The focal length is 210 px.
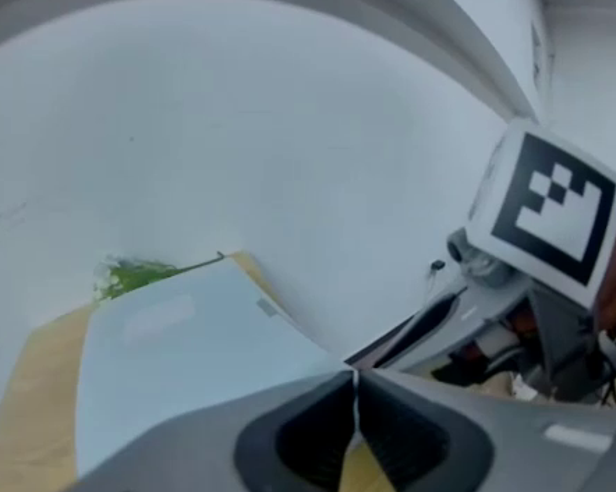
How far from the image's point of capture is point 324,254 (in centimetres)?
62.9

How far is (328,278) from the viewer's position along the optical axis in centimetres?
66.9

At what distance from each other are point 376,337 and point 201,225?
37.39 inches

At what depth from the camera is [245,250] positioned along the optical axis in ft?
1.67

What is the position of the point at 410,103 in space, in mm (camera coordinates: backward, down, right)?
(-583, -483, 317)

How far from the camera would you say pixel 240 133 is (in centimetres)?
41.5

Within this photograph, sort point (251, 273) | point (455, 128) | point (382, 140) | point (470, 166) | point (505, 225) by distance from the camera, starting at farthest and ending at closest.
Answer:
point (470, 166) → point (455, 128) → point (382, 140) → point (251, 273) → point (505, 225)

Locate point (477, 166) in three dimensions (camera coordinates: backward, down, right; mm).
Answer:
(-944, -488, 941)

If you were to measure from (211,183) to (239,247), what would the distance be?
156 millimetres

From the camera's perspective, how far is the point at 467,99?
71.3 cm

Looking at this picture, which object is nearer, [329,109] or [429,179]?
[329,109]

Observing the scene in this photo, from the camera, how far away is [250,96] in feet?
1.30

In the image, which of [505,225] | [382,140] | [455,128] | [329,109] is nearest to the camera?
[505,225]

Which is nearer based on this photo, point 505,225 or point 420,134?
point 505,225

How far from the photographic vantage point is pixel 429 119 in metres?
0.65

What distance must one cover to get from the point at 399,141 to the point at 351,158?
20.8 centimetres

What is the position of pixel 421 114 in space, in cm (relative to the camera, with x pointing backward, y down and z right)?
(-62.2, -47.8, 38.0)

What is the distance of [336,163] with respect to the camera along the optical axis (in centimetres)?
54.5

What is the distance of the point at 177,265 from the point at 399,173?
0.70m

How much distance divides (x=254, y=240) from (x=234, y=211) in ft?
0.28

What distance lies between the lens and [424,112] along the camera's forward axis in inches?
24.55

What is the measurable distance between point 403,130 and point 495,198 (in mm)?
676

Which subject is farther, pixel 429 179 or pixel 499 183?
pixel 429 179
